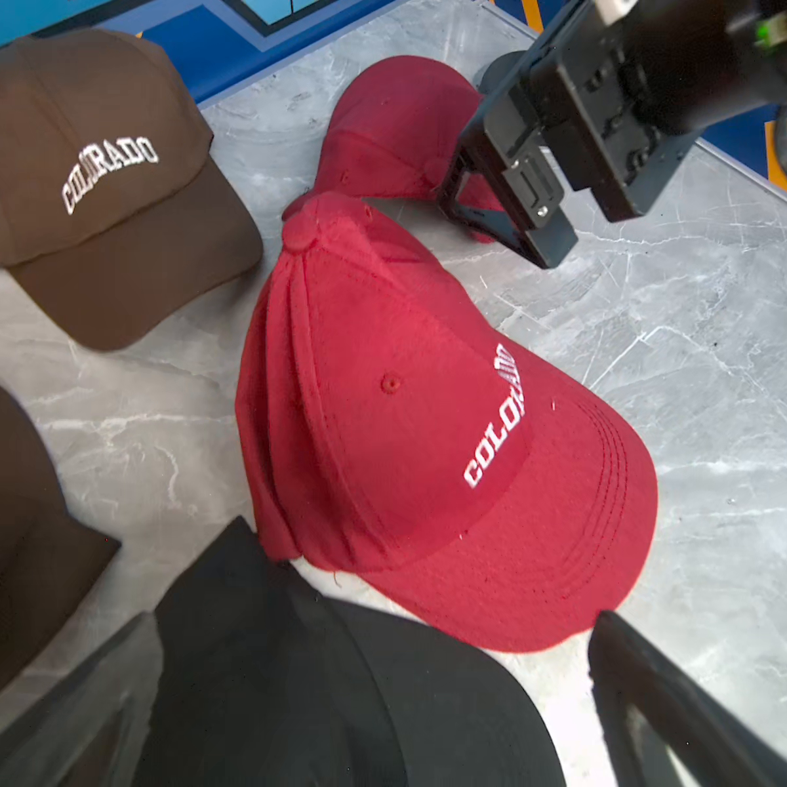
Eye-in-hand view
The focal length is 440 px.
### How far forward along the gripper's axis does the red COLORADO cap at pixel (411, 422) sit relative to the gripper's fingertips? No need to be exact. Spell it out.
ninety-nine millimetres

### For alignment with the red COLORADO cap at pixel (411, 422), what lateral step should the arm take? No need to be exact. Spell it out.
right: fourteen millimetres

